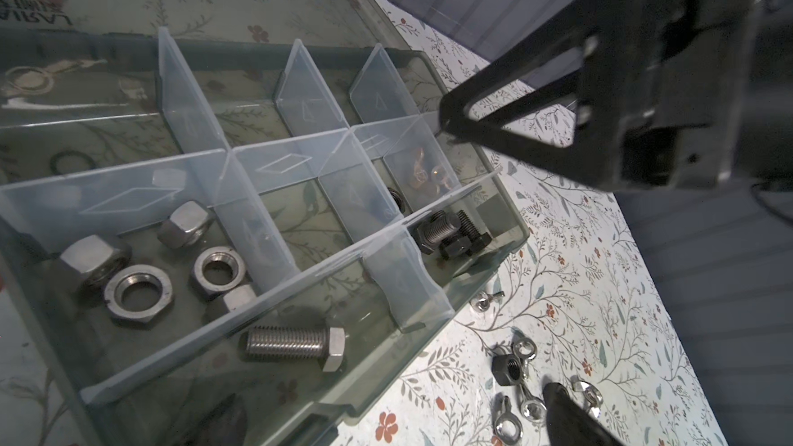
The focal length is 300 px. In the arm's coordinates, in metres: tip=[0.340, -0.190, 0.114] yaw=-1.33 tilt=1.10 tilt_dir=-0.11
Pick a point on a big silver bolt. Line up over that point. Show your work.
Big silver bolt: pixel (268, 341)
Spot straight below the gripper: (321, 413)
Error right in the picture ≈ -0.025 m
Error up in the picture ≈ 0.031 m
Picture right, in the arm's axes = (cos(yaw), sin(yaw)) = (cos(-1.33), sin(-1.33)) = (0.238, -0.971)
Picture up, in the arm's axes = (-sin(yaw), cos(yaw)) = (0.971, 0.238)
Move = error right * picture right + error up * picture up = -0.025 * (0.238, -0.971) + 0.031 * (0.971, 0.238) = (0.024, 0.032) m
New position = tip + move = (0.340, -0.190) + (0.024, 0.032) = (0.364, -0.158) m
Distance to move = sqrt(0.024^2 + 0.032^2) = 0.040 m
Already lined up (within 0.02 m)? 0.040 >= 0.02, so no
